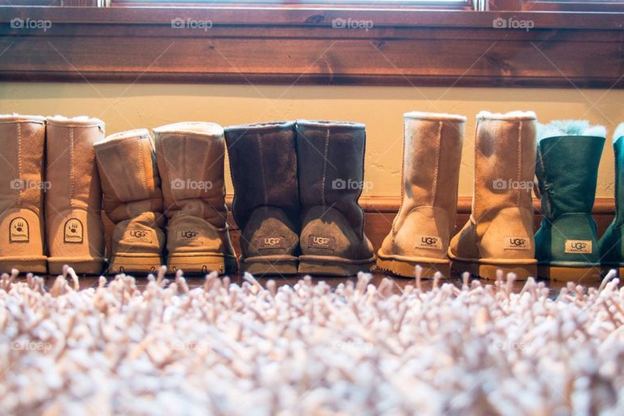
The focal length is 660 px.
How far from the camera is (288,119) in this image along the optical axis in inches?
59.0

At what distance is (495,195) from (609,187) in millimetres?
399

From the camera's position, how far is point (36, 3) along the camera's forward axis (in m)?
1.58

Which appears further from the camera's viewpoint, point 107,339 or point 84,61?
point 84,61

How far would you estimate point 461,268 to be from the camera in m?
1.30

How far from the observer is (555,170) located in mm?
1266

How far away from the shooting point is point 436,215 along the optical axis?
1.24 meters

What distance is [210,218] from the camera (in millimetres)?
1277

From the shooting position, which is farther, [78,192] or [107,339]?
[78,192]

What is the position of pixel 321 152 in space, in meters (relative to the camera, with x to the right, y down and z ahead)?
(0.02, -0.10, 1.22)

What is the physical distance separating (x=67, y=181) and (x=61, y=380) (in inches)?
35.1

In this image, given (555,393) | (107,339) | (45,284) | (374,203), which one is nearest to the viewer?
(555,393)

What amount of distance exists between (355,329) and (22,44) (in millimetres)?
1265

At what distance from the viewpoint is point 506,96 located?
1.48 m

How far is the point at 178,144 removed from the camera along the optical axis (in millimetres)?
1237

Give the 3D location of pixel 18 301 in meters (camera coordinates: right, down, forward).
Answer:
(-0.31, 0.10, 0.70)

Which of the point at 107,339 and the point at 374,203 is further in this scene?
the point at 374,203

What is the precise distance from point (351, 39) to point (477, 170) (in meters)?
0.44

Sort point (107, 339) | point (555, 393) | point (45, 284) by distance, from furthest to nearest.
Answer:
point (45, 284)
point (107, 339)
point (555, 393)

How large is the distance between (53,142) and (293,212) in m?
0.48

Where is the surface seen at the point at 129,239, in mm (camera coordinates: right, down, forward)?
(-338, 58, 1231)

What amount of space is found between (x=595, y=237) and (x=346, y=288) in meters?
0.67

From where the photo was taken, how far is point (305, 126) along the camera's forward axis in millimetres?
1230
